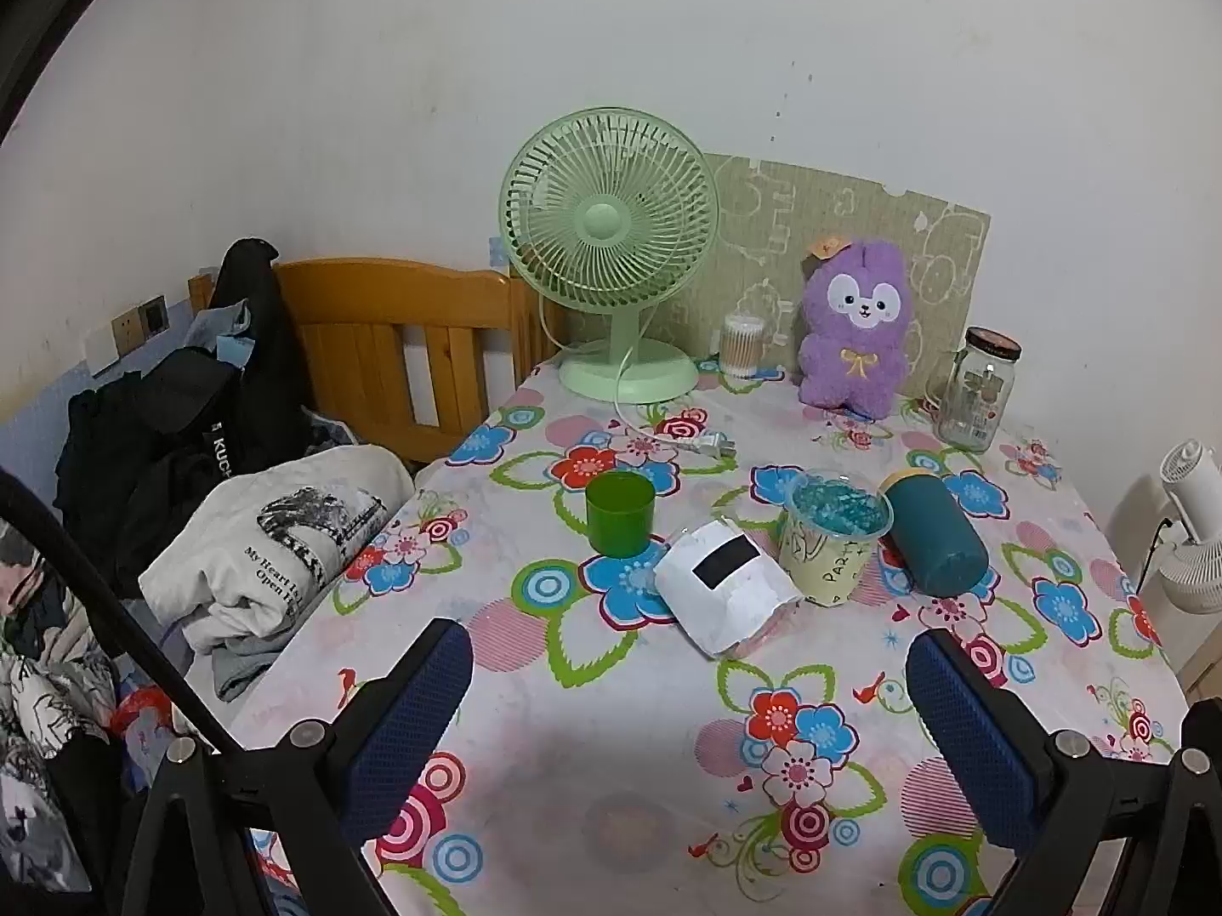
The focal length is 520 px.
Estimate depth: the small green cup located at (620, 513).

About 36.6 centimetres

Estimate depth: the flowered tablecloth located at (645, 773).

About 25.1 centimetres

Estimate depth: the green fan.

About 46.0 centimetres

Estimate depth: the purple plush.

About 58.0 centimetres

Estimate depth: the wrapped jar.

About 29.7 centimetres

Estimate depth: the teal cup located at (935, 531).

About 37.0 centimetres

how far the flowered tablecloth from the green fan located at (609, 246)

About 43.6 centimetres

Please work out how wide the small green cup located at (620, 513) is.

About 4.8 centimetres

